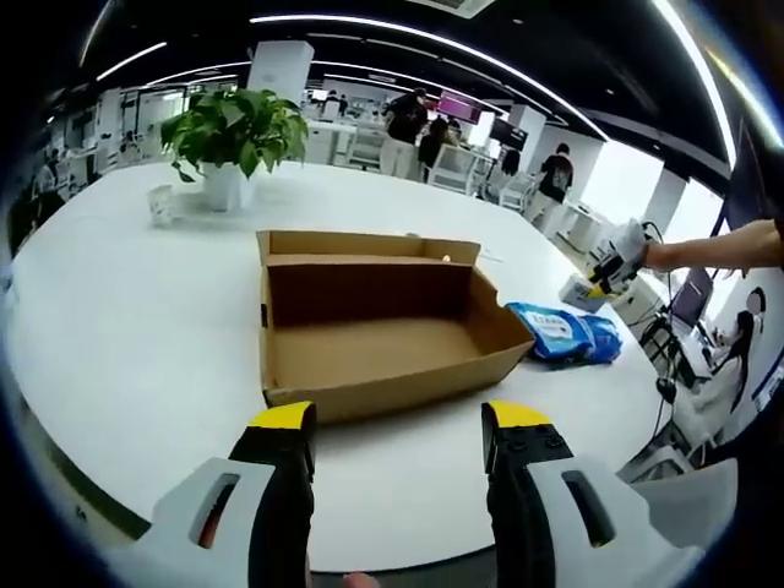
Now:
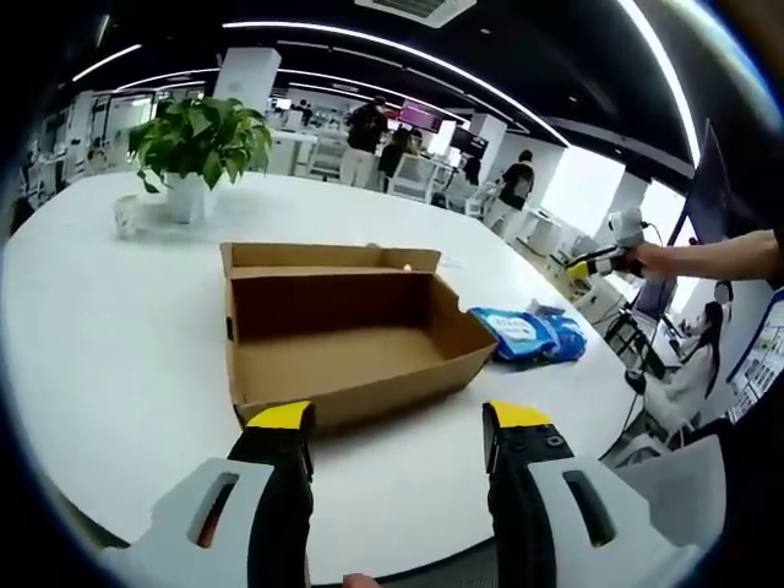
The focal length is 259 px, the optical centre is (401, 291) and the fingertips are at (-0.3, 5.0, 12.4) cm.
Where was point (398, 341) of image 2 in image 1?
[436, 333]
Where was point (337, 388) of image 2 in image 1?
[371, 379]
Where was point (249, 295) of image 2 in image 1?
[285, 283]
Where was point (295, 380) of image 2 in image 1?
[329, 368]
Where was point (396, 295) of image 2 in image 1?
[434, 287]
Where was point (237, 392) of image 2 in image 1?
[267, 378]
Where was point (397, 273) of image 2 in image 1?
[436, 264]
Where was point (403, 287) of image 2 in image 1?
[442, 278]
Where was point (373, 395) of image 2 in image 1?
[405, 387]
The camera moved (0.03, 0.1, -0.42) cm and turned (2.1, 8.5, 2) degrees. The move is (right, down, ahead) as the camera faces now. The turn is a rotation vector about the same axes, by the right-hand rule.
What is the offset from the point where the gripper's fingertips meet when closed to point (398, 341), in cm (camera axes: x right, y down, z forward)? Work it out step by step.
Same point in image 1: (436, 333)
Lens distortion: small
With the camera's turn undone = (436, 333) rotated by (-2.1, -8.5, -2) degrees = (399, 342)
Shift in x = 399 - 398 = 1 px, too small to triangulate
Estimated depth: about 37.4 cm
Right of the camera = (x - centre x) * depth / focal length = (398 - 401) * 37.4 / 259 = -0.4 cm
Down from the camera = (y - centre y) * depth / focal length = (341 - 291) * 37.4 / 259 = 7.2 cm
From the fingertips = (right, down, depth) - fingertips = (-0.4, 7.2, 37.4) - (-0.3, 5.0, 12.4) = (-0.1, 2.2, 25.0) cm
Would the fingertips close on that exact spot? no
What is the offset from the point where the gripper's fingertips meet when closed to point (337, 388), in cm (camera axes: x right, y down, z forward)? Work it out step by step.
Same point in image 1: (371, 379)
Lens distortion: small
With the camera's turn undone = (371, 379) rotated by (-2.1, -8.5, -2) degrees = (334, 394)
Shift in y = 394 - 388 = 6 px, too small to triangulate
Estimated depth: about 27.6 cm
Right of the camera: about -7.3 cm
Down from the camera: about 11.1 cm
From the fingertips = (right, down, depth) - fingertips = (-7.3, 11.1, 27.6) - (-0.3, 5.0, 12.4) = (-7.0, 6.1, 15.2) cm
Would the fingertips close on that exact spot? no
